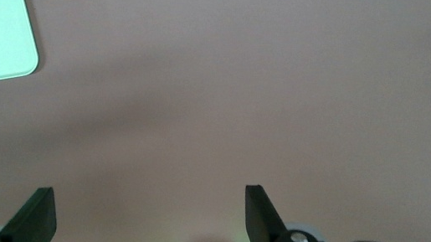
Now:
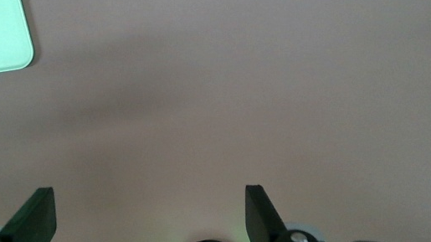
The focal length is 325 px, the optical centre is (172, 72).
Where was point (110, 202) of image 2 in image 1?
[111, 207]
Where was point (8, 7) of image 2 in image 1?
[14, 16]
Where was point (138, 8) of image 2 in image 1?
[138, 16]
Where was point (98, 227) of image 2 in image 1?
[100, 232]
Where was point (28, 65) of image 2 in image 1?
[33, 72]
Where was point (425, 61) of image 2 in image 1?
[417, 64]
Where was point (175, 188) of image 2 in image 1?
[176, 193]
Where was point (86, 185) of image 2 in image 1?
[88, 190]
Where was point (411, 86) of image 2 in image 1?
[404, 89]
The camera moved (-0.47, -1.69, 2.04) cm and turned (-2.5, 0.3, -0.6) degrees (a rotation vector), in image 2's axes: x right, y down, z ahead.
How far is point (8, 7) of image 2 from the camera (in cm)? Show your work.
In image 1: (14, 16)
Lens distortion: small
With the camera's turn undone = (14, 16) rotated by (2.5, -0.3, 0.6) degrees = (11, -1)
Parallax in y = -1 - 7 = -8 px, too small to triangulate
Depth by eye ≈ 57.2 cm
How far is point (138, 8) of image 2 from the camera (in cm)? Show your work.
In image 1: (138, 16)
Lens distortion: small
With the camera's turn undone = (138, 16) rotated by (2.5, -0.3, 0.6) degrees = (137, 1)
Parallax in y = 1 - 8 = -7 px, too small to triangulate
Depth by eye ≈ 57.9 cm
